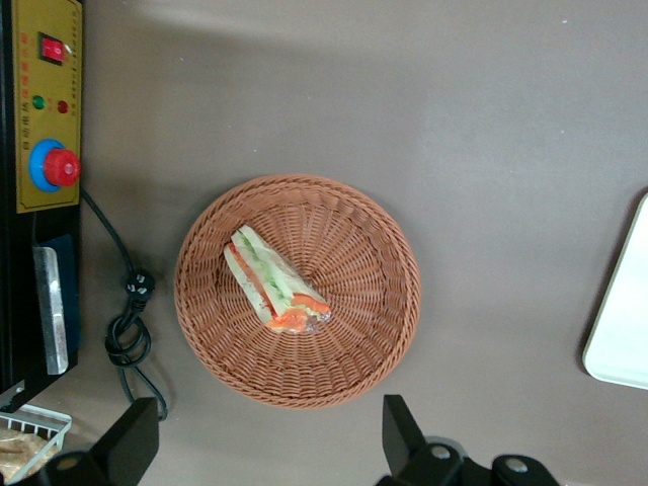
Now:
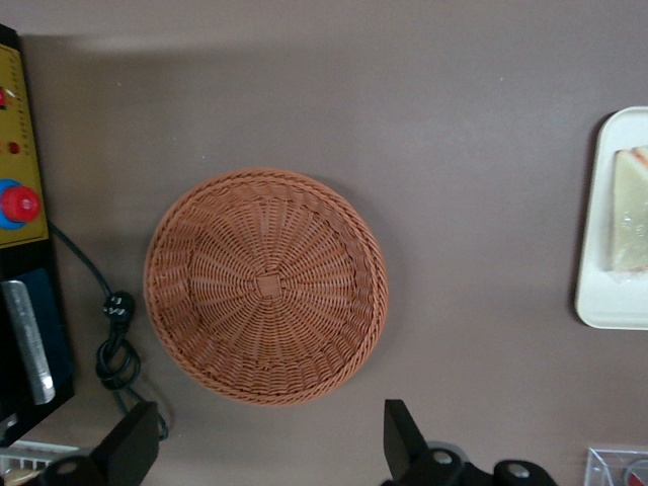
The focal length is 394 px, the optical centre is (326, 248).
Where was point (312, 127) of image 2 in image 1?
[370, 142]
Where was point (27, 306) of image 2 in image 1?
[55, 274]
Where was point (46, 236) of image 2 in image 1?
[76, 201]
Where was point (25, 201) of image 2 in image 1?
[68, 166]
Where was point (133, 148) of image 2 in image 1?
[183, 127]
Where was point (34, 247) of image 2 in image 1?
[63, 211]
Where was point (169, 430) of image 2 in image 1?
[168, 412]
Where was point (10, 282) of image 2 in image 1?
[42, 249]
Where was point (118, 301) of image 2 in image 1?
[142, 279]
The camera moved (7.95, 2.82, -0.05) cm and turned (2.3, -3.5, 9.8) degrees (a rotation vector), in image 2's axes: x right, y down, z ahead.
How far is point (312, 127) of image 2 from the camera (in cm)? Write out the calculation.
In image 1: (370, 142)
Lens distortion: small
Corrected for the turn = (370, 142) rotated by (-2.3, 3.5, -9.8) degrees = (377, 150)
Disparity in x = 377 - 312 = 65 px
Pixels from centre = 377 - 326 = 51 px
Depth = (focal length × move right - pixels from centre × move ahead) / disparity = (394 × 7.95 - 51 × (-0.05)) / 65 = (3132.3 - (-2.55)) / 65 = 3134.85 / 65 = 48.2 cm
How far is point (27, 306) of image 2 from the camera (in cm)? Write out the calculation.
In image 1: (55, 274)
Lens distortion: small
Corrected for the turn = (55, 274) rotated by (-2.3, 3.5, -9.8) degrees = (97, 331)
Disparity in x = 97 - 27 = 70 px
Pixels from centre = 97 - 326 = -229 px
Depth = (focal length × move right - pixels from centre × move ahead) / disparity = (394 × 7.95 - (-229) × (-0.05)) / 70 = (3132.3 - 11.45) / 70 = 3120.85 / 70 = 44.6 cm
